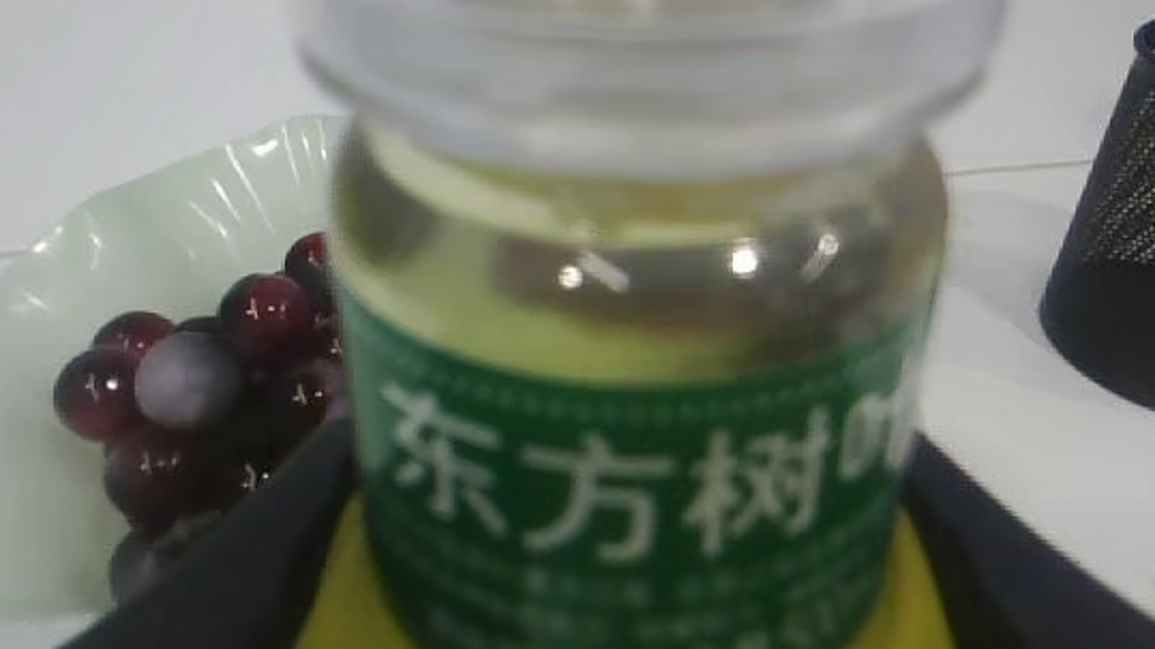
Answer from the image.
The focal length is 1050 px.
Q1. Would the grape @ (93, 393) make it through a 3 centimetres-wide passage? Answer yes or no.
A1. yes

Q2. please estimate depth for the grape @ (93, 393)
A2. 20.4 centimetres

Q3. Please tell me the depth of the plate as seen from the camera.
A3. 25.6 centimetres

